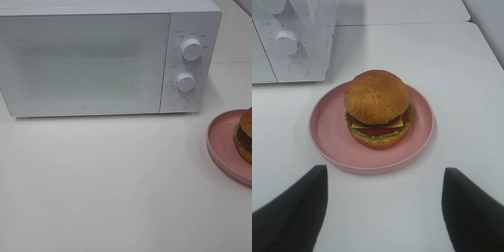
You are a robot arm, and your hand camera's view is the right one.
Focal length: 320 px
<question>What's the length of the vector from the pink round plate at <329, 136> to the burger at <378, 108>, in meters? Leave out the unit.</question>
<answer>0.09</answer>
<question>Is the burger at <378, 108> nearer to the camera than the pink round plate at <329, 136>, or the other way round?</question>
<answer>burger</answer>
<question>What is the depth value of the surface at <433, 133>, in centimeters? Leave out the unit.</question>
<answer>42</answer>
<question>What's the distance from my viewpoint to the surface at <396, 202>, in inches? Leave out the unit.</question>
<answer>14</answer>
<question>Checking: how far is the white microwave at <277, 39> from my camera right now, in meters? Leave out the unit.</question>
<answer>0.41</answer>
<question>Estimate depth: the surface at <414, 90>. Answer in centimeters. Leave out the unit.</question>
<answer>43</answer>
